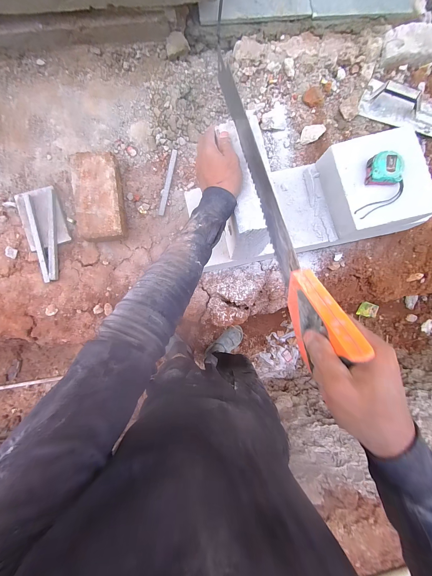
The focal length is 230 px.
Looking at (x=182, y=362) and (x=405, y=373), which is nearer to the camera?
(x=182, y=362)

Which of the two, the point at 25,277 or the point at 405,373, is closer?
the point at 25,277

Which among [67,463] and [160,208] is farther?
[160,208]

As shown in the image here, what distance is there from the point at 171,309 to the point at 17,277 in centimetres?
53.9

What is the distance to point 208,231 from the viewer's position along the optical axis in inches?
12.82

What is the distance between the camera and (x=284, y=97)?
643mm

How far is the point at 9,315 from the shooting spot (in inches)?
23.01

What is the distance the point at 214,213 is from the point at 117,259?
1.301 ft

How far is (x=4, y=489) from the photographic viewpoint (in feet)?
0.479

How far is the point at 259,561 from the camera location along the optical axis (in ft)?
0.529

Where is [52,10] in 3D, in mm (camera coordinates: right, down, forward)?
(-361, -614, 511)

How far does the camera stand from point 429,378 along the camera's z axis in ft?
3.570

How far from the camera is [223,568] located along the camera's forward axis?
149mm

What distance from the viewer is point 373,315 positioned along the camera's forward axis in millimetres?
1388

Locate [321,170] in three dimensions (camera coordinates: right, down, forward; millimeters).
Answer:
(257, -286, 563)

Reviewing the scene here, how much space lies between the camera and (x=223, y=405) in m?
0.406

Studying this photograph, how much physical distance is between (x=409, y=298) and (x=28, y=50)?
1877mm

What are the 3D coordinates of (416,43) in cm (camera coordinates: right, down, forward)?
(56.2, -68.8, 64.9)

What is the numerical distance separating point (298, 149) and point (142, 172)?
44.7 cm

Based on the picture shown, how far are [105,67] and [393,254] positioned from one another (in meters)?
0.959

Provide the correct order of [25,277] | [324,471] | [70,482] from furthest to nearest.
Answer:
[324,471], [25,277], [70,482]

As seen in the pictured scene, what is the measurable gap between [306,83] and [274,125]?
0.529 ft

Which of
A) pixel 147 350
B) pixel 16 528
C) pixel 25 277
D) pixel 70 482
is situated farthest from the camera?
pixel 25 277
